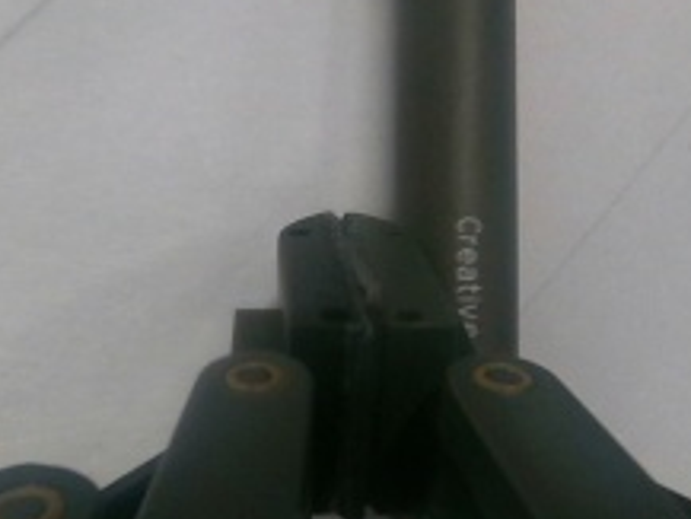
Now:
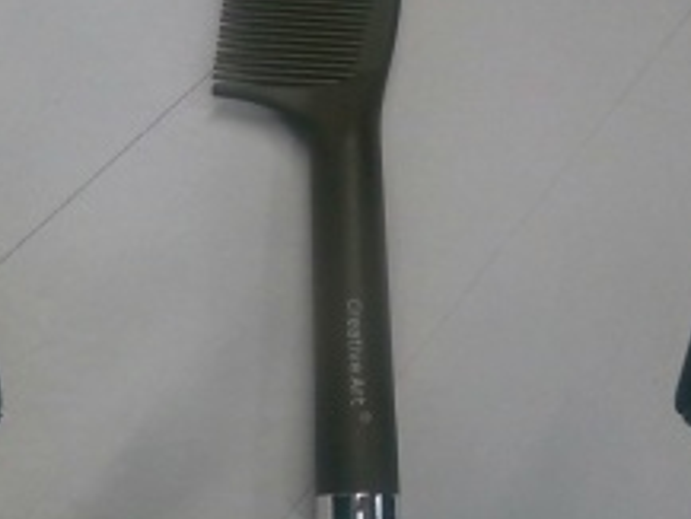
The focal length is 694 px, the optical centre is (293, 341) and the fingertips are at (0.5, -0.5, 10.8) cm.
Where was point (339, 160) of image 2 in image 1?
out of view
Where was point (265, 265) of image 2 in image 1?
[321, 150]
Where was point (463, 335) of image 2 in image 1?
[605, 269]
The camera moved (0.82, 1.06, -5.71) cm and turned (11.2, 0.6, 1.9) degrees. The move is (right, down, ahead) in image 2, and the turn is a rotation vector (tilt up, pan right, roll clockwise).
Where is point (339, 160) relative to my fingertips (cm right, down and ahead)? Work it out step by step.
Match in image 1: out of view, so can't triangulate
Depth by eye ≈ 17.3 cm
Right of the camera = (x − centre x) × depth / focal length = (339 − 293) × 17.3 / 694 = 1.1 cm
Down from the camera = (y − centre y) × depth / focal length = (160 − 341) × 17.3 / 694 = -4.5 cm
From the fingertips = (right, down, depth) − fingertips = (1.1, -4.5, 17.3) − (0.5, -0.5, 10.8) = (0.6, -4.0, 6.5) cm
Is that point where the fingertips would close? no
